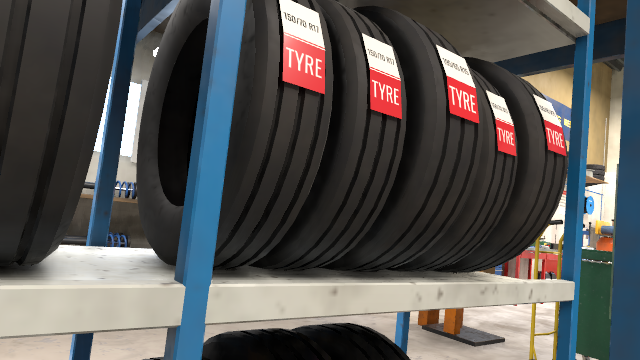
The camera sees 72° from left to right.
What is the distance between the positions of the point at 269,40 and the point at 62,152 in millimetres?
301

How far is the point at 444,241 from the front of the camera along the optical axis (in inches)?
38.88

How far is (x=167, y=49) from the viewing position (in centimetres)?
95.3

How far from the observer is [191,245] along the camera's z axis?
1.732ft

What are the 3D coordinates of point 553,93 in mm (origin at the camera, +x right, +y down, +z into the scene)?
(4626, -1714, 8758)

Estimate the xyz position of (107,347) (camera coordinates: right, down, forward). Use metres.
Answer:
(-1.395, 1.100, 2.903)

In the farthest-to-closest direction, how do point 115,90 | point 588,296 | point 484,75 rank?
point 588,296
point 484,75
point 115,90

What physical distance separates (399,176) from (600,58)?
9.591ft

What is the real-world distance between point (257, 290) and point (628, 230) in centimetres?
113.0

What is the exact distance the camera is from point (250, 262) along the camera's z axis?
786 mm

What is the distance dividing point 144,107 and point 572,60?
3.147 m

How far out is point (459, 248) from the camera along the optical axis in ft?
3.338

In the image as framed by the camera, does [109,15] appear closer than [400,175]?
Yes

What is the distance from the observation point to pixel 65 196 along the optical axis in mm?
506

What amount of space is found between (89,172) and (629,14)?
3.763m

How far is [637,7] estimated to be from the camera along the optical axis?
1276 mm

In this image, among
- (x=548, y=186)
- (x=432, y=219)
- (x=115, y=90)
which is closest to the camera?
(x=432, y=219)

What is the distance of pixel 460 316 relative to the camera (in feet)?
13.780

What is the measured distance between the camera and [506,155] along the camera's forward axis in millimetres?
975

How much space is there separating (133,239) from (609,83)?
1109.7cm

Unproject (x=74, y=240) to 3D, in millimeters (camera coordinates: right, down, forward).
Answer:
(-1836, 452, 3306)

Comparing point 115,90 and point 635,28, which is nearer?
point 115,90

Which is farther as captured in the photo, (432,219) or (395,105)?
(432,219)
